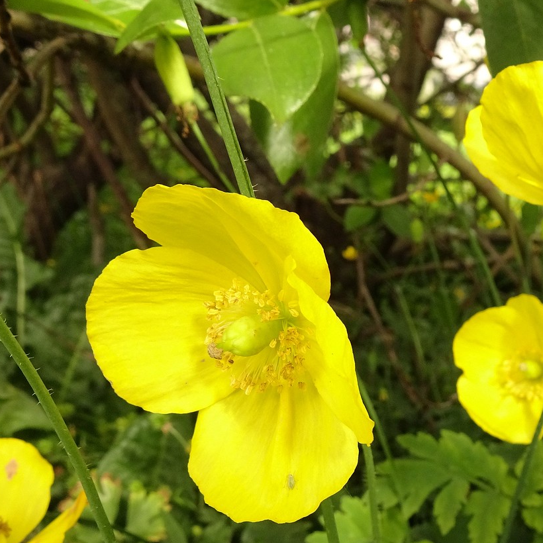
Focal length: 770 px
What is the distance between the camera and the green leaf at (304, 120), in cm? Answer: 21
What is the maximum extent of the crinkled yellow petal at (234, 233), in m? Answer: 0.04
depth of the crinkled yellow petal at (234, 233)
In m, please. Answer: 0.16
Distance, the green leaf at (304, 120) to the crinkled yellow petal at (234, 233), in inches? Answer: 2
